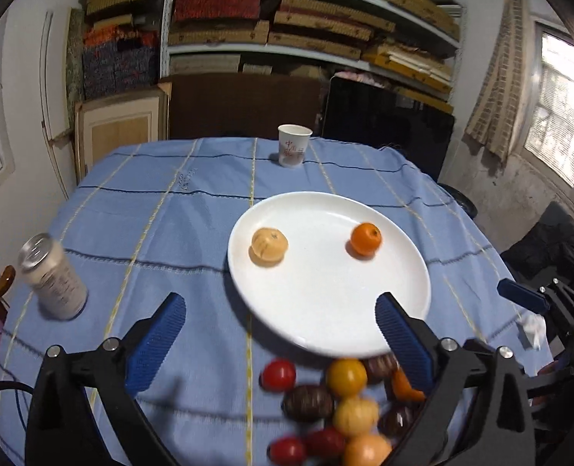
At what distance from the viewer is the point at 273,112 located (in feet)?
3.853

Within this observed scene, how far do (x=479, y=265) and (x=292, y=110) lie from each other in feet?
3.871

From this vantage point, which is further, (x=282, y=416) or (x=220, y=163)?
(x=220, y=163)

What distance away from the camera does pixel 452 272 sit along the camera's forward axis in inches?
12.77

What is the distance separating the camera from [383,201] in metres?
0.459

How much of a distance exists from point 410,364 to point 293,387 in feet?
0.451

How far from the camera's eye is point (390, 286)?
0.282 m

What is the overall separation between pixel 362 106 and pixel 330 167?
34.89 inches

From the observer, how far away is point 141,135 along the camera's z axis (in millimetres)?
1014

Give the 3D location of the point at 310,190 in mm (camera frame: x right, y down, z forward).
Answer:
(46, -83, 447)

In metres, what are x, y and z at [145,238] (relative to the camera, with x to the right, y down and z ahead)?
(-0.198, 0.009, 0.288)

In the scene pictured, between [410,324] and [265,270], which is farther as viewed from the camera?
[265,270]

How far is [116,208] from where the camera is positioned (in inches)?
12.66

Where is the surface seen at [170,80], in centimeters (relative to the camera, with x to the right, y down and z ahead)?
(-62.4, -82.8, 95.5)

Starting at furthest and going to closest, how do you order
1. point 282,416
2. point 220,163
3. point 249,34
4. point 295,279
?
point 249,34 → point 220,163 → point 295,279 → point 282,416

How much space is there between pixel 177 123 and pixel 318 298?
4.079ft

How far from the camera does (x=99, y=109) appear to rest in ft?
2.850

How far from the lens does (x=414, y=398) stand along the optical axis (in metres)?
0.156

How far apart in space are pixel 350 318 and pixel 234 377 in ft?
0.444

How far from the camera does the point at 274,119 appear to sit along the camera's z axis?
119.7cm

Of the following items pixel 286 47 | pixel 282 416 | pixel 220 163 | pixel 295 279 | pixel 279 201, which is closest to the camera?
pixel 282 416

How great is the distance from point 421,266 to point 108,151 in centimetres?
148.0

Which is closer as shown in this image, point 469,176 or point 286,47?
point 286,47
